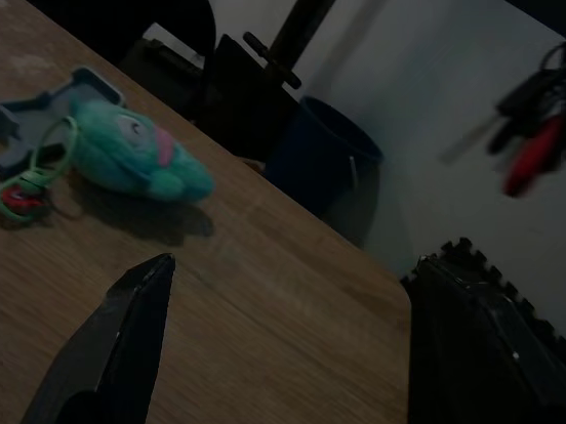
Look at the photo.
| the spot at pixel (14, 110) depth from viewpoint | 0.266 metres |
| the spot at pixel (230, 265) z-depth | 0.286 metres |
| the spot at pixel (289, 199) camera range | 0.413 metres |
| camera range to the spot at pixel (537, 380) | 0.066 metres |
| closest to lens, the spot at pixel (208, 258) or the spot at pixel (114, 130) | The spot at pixel (114, 130) |
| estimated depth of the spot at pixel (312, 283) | 0.328 metres |
